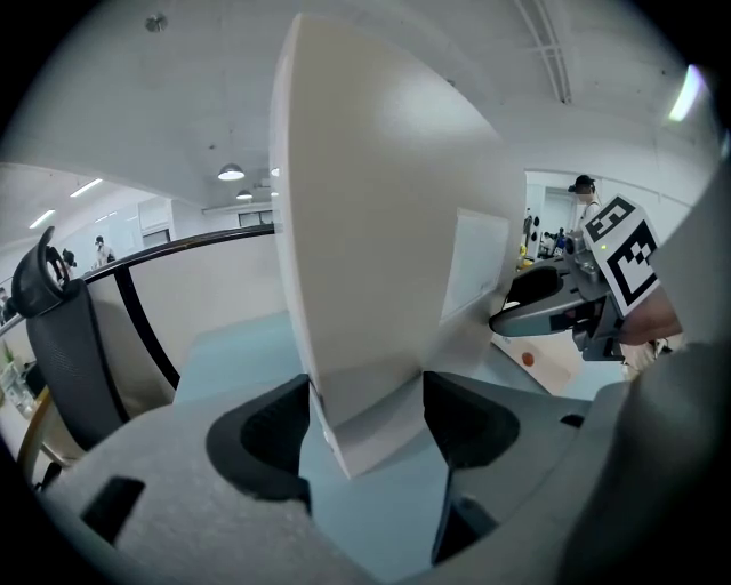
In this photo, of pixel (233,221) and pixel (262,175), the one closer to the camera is pixel (262,175).
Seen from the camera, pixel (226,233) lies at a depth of 38 cm.
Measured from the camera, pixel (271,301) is 47 cm away.
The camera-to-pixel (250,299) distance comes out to 44 cm.
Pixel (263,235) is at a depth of 41 cm.
